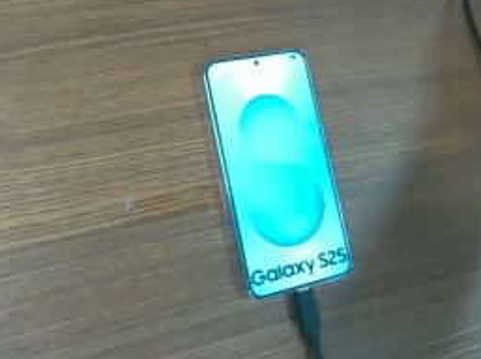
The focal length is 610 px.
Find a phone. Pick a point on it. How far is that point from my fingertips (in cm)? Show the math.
Where the fingertips would meet: pixel (229, 316), depth ≈ 9.5 cm
Phone: pixel (277, 167), depth ≈ 37.8 cm
Ahead = object depth - fingertip depth = 37.8 - 9.5 = 28.3 cm
Right of the fingertips ≈ 2.7 cm
Down from the fingertips ≈ 0.7 cm
Distance = √(ahead² + right² + down²) = √(28.3² + 2.7² + 0.7²) = 28.4 cm
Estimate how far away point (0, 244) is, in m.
0.328
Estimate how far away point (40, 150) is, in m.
0.344
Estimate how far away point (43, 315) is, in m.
0.327
